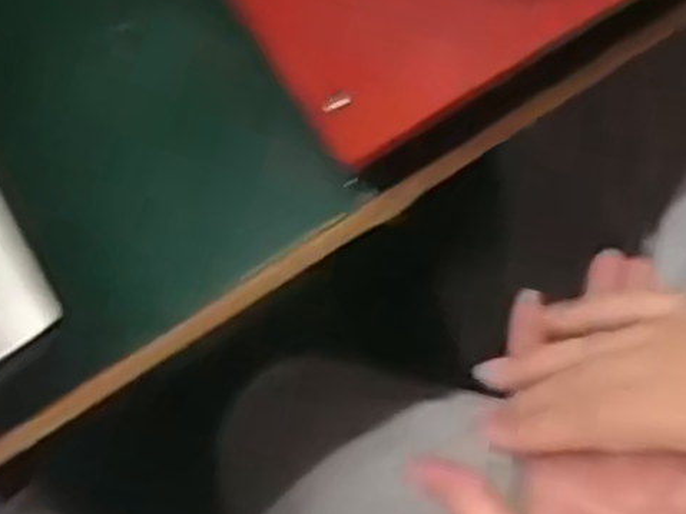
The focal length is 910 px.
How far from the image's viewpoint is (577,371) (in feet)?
1.255

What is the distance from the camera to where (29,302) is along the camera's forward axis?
0.309 metres

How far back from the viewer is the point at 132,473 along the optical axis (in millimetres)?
792

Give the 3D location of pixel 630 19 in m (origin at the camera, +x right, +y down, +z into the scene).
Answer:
(0.118, -0.097, 0.354)

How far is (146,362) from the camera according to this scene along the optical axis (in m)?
0.384

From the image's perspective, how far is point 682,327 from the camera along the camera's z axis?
0.360 metres

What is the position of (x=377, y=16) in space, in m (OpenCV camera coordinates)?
(0.013, -0.095, 0.353)

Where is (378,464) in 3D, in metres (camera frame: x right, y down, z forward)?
(0.024, 0.119, 0.564)

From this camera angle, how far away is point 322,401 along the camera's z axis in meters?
0.690

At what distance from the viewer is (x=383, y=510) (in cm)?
55.6

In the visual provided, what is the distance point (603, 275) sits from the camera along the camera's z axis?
1.372 ft

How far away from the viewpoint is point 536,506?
383mm
